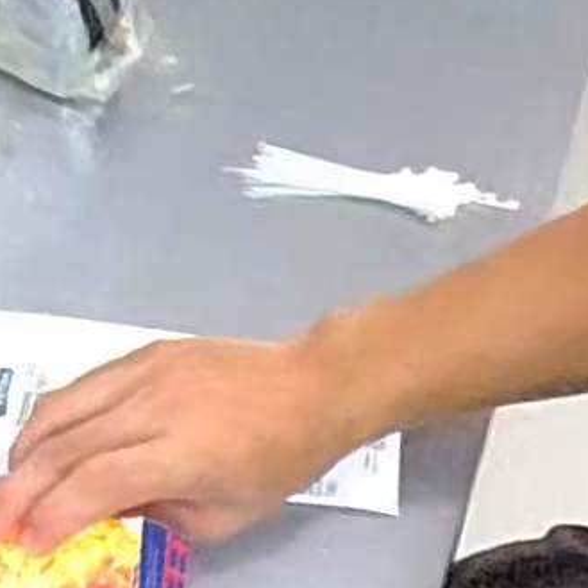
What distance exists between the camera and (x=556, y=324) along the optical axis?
1.388 ft

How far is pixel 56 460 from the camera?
0.388m

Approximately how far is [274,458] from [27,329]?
15.5cm

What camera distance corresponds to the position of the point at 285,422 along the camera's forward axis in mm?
419

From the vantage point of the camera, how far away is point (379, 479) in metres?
0.487

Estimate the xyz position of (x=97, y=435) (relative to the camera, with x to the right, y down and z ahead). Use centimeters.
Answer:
(-7.2, 5.2, 39.3)

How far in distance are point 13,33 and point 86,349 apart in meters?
0.166

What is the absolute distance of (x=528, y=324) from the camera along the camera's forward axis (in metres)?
0.427

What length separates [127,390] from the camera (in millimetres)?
409

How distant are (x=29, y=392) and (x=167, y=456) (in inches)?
5.05

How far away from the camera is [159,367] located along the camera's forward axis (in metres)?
0.417

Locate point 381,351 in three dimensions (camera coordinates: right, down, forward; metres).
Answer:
(0.035, 0.024, 0.442)

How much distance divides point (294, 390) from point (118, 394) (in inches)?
2.71

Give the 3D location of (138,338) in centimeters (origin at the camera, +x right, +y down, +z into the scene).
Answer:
(-7.3, 2.1, 50.8)

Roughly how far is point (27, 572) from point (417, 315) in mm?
184

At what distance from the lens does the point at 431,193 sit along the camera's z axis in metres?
0.558

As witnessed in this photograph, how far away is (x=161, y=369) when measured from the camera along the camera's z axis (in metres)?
0.416
